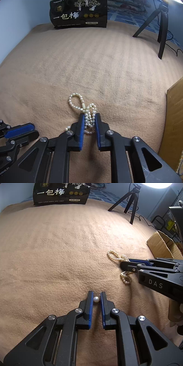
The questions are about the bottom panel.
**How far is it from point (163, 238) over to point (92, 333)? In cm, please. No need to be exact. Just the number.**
36

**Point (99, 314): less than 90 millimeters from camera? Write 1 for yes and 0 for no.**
0

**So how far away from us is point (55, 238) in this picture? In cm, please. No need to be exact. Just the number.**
16

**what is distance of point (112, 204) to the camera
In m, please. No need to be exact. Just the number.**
0.38

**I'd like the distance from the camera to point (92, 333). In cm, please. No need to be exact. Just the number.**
10

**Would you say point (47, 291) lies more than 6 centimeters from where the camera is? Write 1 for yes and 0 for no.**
1

